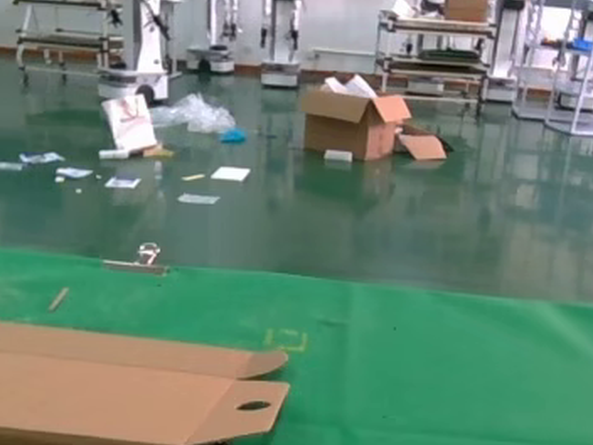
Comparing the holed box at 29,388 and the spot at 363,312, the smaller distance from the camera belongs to the holed box at 29,388.
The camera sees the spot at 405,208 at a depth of 3.34 m.
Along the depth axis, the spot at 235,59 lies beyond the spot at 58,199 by 2.76 m.
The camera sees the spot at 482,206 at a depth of 3.40 m.
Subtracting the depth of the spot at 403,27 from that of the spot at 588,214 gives -1.79 m.
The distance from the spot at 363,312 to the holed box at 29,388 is 0.33 m.
